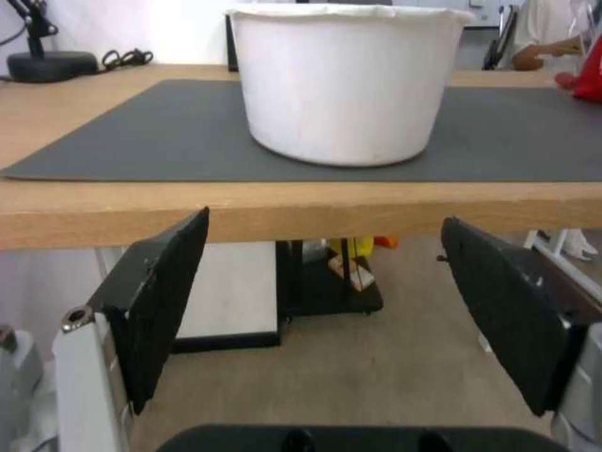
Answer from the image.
[INFO] the surface at [303, 357] camera distance: 1.14 m
[INFO] dist the surface at [514, 335] to the surface at [156, 97]: 0.51 m
[INFO] camera range to the surface at [307, 280]: 1.36 m
